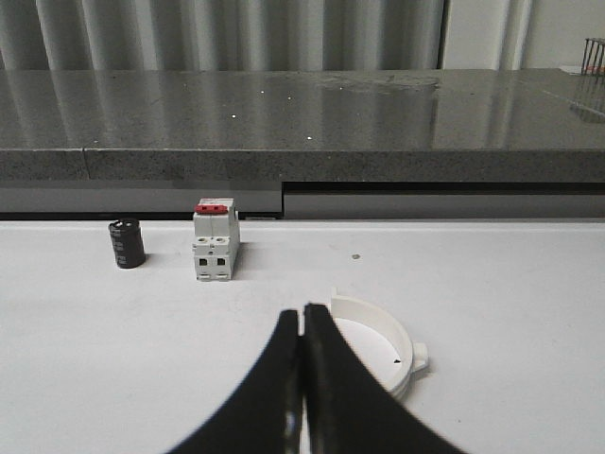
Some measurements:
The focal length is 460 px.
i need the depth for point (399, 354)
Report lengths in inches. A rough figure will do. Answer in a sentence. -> The range from the camera to point (399, 354) is 15 inches.
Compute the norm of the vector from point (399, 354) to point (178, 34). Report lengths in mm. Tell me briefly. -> Straight-line distance, point (399, 354) to point (178, 34): 942 millimeters.
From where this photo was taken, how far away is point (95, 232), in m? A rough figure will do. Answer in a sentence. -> Point (95, 232) has a depth from the camera of 0.57 meters.
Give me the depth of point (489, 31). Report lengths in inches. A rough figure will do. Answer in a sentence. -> From where the picture was taken, point (489, 31) is about 41 inches away.
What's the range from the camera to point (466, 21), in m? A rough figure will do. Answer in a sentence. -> Point (466, 21) is at a depth of 1.03 meters.
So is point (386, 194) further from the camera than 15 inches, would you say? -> Yes.
